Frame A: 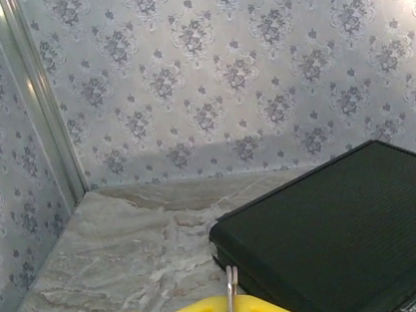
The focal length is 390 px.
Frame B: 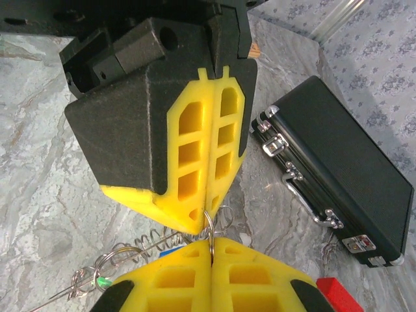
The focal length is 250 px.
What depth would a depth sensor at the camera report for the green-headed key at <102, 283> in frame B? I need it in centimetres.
Roughly 23.6 cm
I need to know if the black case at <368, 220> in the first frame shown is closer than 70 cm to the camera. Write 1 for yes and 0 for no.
1
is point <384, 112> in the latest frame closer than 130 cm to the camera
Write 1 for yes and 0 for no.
1
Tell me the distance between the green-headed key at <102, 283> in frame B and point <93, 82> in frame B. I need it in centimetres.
Roughly 20.8 cm
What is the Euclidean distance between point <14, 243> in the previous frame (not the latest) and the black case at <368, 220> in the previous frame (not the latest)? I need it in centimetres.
Roughly 47.2 cm
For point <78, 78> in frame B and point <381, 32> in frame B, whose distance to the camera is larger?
Point <381, 32> in frame B
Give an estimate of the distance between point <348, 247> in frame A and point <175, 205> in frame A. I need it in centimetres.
Roughly 30.1 cm
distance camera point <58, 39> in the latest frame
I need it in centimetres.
Roughly 33.7 cm
